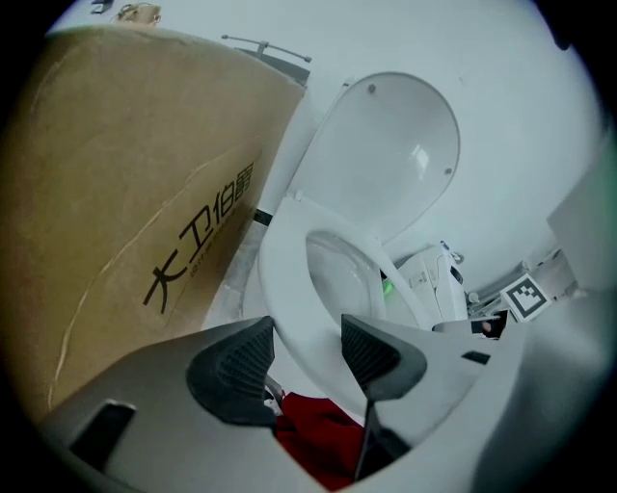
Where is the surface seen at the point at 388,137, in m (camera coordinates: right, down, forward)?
(0.169, -0.231, 0.241)

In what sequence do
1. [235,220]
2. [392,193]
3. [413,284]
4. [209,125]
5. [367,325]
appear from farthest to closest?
[413,284] > [235,220] > [392,193] > [209,125] > [367,325]

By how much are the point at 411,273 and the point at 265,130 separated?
93.0 cm

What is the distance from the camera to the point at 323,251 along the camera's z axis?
455 mm

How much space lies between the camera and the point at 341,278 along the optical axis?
457 mm

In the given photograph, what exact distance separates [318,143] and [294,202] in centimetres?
14.5

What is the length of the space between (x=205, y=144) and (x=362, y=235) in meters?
0.402

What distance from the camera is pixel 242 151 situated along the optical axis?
216 mm

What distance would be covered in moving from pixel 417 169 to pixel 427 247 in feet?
2.395

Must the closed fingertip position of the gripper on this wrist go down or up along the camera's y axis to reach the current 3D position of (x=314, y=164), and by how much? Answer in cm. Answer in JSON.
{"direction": "up", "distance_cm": 23.7}

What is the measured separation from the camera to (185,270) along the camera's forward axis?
18.9 centimetres

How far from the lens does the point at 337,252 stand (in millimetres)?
448

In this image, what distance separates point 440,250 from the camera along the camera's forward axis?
641 mm

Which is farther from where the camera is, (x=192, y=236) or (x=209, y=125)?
(x=192, y=236)

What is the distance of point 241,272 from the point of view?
59.5 centimetres

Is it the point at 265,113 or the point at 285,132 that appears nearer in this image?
the point at 265,113

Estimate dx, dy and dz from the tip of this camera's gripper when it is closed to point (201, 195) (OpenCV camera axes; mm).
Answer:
(-149, -121, 54)

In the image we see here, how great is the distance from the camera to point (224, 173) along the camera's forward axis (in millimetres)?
197

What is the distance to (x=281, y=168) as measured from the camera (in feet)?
1.812

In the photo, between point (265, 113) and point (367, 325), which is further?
point (265, 113)

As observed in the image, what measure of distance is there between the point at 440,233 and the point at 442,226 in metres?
0.055

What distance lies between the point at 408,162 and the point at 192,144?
394 millimetres

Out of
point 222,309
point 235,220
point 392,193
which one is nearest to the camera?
point 392,193

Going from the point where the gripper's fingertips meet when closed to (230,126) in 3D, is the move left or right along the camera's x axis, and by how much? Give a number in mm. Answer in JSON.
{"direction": "left", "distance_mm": 105}

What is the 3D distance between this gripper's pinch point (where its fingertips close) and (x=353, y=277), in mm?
363

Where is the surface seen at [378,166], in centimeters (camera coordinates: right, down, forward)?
(16.1, -18.4, 28.9)

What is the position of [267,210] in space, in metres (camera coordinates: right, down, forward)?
(-0.204, -0.186, 0.719)
